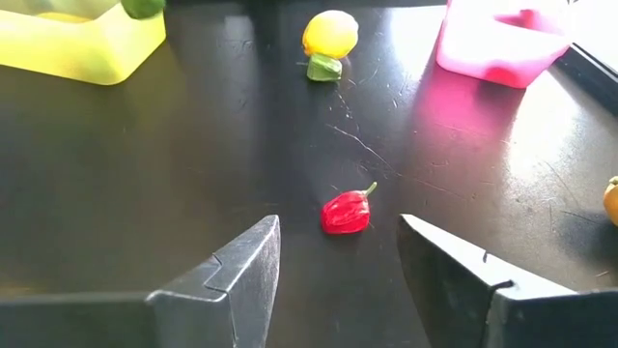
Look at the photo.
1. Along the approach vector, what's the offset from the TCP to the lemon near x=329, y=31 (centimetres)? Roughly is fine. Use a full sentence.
The approach depth from the fingertips to the lemon near x=329, y=31 is about 26 cm.
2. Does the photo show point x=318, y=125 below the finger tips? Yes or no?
No.
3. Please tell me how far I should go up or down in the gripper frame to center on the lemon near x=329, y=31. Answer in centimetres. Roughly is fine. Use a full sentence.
The up/down offset of the lemon near x=329, y=31 from the tool axis, in the gripper's own frame, is 8 cm up.
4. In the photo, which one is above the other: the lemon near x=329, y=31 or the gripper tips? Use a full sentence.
In the photo, the lemon near x=329, y=31 is above the gripper tips.
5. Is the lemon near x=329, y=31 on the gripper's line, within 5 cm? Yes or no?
No
